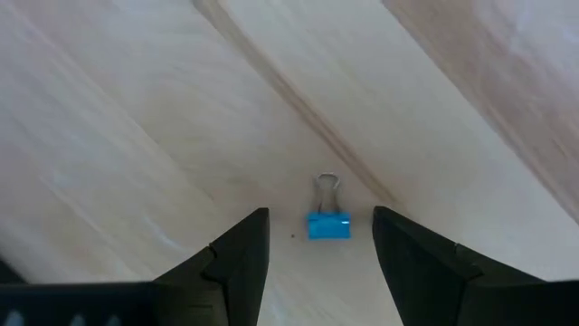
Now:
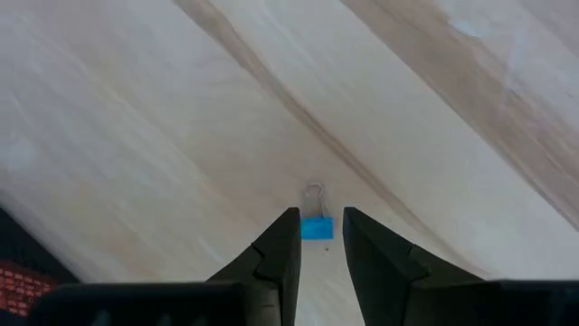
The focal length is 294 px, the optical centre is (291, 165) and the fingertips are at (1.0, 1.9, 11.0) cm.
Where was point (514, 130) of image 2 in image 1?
[518, 107]
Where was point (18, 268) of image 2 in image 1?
out of view
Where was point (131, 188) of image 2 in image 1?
[68, 157]
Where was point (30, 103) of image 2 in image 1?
out of view
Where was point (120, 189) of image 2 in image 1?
[55, 157]
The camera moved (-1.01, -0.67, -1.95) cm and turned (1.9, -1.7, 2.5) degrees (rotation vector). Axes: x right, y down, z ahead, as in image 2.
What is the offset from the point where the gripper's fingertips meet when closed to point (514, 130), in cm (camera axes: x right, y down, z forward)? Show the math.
Same point in image 1: (518, 107)
Lens distortion: small
Corrected for the turn = (518, 107) rotated by (-1.9, 1.7, -2.5) degrees = (528, 106)
Disparity in y = 106 - 130 = -24 px
Pixels from centre = 106 - 165 = -59 px
Depth = (focal length * move down - pixels from centre * move ahead) / disparity = (294 * (-0.67) - (-59) * (-1.95)) / (-24) = (-196.98 - 115.05) / (-24) = -312.03 / (-24) = 13.0 cm
Right of the camera = (x - centre x) * depth / focal length = (514 - 291) * 13.0 / 294 = 9.9 cm
Down from the camera = (y - centre y) * depth / focal length = (130 - 165) * 13.0 / 294 = -1.5 cm
Offset = (right, down, depth) - fingertips = (9.9, -1.5, 13.0) - (1.0, 1.9, 11.0) = (8.9, -3.4, 2.0) cm
Between the fingers? no
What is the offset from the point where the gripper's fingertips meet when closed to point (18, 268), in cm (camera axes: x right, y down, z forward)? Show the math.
Same point in image 1: out of view, so can't triangulate
Depth by eye ~ 14.4 cm
Right of the camera = (x - centre x) * depth / focal length = (18 - 291) * 14.4 / 294 = -13.4 cm
Down from the camera = (y - centre y) * depth / focal length = (268 - 165) * 14.4 / 294 = 5.0 cm
Offset = (right, down, depth) - fingertips = (-13.4, 5.0, 14.4) - (1.0, 1.9, 11.0) = (-14.4, 3.1, 3.4) cm
Between the fingers? no
